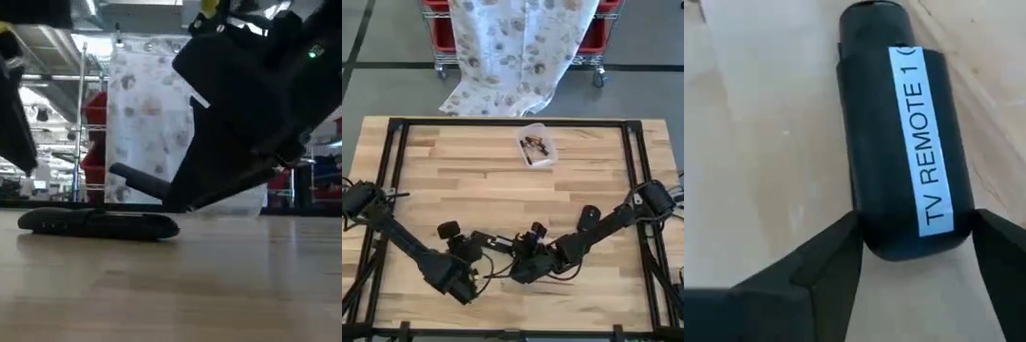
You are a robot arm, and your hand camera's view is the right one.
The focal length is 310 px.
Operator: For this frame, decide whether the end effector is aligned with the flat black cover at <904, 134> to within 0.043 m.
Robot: yes
